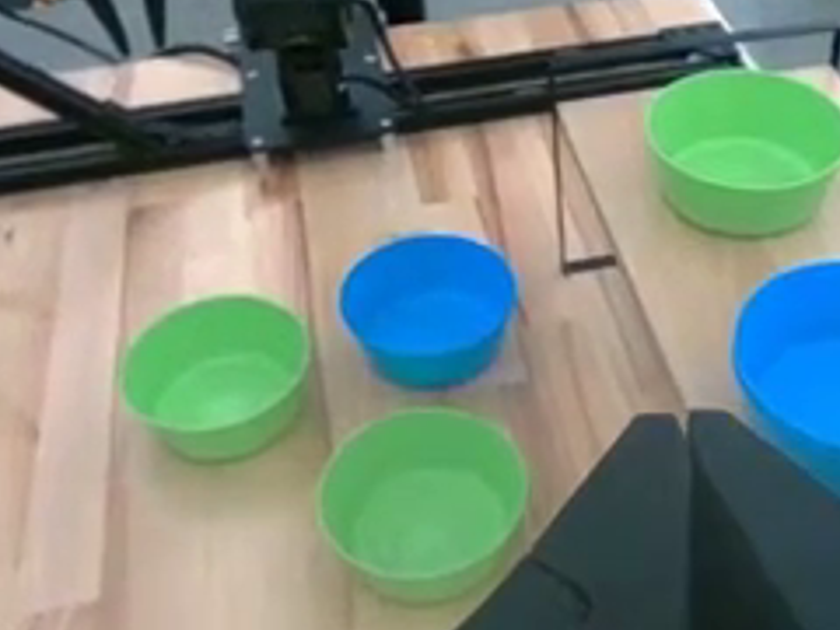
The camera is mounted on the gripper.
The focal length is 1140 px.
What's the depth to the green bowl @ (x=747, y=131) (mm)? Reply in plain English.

Along the camera's viewing axis, the green bowl @ (x=747, y=131) is 700 mm out.

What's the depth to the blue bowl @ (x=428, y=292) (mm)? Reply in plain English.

Along the camera's viewing axis, the blue bowl @ (x=428, y=292) is 823 mm out.

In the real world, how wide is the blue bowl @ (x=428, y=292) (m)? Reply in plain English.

Edge to edge, the blue bowl @ (x=428, y=292) spans 0.117 m.

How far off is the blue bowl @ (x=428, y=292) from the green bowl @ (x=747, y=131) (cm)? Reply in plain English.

The vector from the green bowl @ (x=747, y=131) to the blue bowl @ (x=428, y=292) has a length of 26.6 cm.

